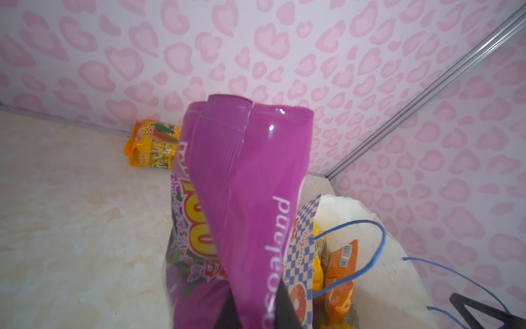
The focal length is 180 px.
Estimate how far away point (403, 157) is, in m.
0.718
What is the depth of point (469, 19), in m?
0.510
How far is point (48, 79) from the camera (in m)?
0.417
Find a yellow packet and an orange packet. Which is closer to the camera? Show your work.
Yellow packet: pixel (150, 147), depth ≈ 47.2 cm
Orange packet: pixel (344, 257), depth ≈ 38.0 cm
Comparison: 38.0 < 47.2
Answer: orange packet
